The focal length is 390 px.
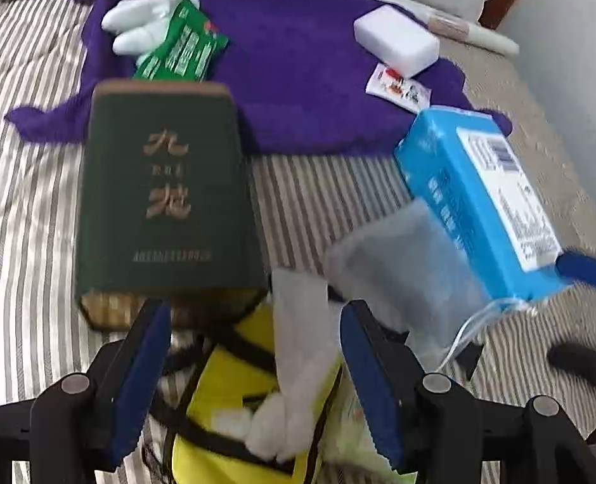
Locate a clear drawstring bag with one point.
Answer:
[408, 270]

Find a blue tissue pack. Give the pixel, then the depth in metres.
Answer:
[472,194], 0.237 metres

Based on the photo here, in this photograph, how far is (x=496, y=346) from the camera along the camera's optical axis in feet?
0.859

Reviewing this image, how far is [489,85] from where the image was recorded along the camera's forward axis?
0.463m

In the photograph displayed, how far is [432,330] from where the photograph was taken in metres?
0.245

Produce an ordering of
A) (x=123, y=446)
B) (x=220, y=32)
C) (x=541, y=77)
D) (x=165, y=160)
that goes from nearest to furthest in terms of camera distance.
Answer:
1. (x=123, y=446)
2. (x=165, y=160)
3. (x=220, y=32)
4. (x=541, y=77)

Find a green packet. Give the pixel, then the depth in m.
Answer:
(186, 48), 0.259 m

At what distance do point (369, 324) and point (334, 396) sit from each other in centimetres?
9.4

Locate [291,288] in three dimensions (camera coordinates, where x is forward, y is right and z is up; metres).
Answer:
(0.185, -0.003, -0.022)

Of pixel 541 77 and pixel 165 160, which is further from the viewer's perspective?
pixel 541 77

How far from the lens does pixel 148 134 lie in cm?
16.8

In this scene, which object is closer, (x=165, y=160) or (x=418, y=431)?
(x=418, y=431)

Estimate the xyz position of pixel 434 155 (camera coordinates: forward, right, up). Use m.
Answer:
(0.262, 0.099, 0.060)

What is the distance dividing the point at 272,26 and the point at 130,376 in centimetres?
35.8

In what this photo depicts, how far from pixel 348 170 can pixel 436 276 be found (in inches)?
4.01

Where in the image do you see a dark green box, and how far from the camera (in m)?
[164,200], 0.155 m

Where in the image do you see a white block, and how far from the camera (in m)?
(395, 42), 0.340 m

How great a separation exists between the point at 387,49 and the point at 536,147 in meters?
0.251

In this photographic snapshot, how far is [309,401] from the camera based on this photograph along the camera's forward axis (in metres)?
0.173

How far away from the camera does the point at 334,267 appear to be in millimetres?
240

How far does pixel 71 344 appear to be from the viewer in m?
0.171

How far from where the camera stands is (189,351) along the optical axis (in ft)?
0.626

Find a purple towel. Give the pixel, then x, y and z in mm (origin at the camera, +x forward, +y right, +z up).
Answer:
(300,67), at (322, 5, 154)
